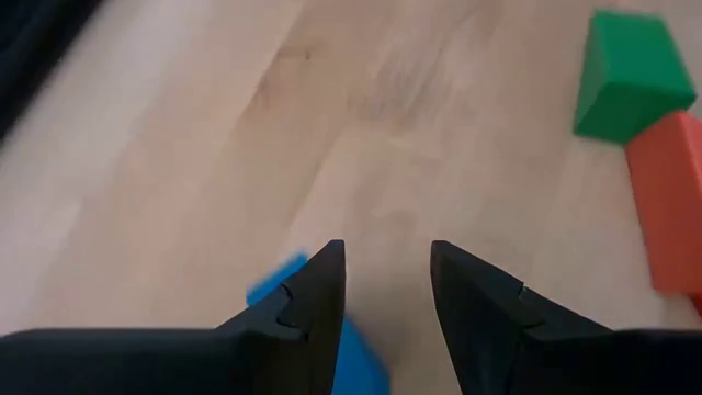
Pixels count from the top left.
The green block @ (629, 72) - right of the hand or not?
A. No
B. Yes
B
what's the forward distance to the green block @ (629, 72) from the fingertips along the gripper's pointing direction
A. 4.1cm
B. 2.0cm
A
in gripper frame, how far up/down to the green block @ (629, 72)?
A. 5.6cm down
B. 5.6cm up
B
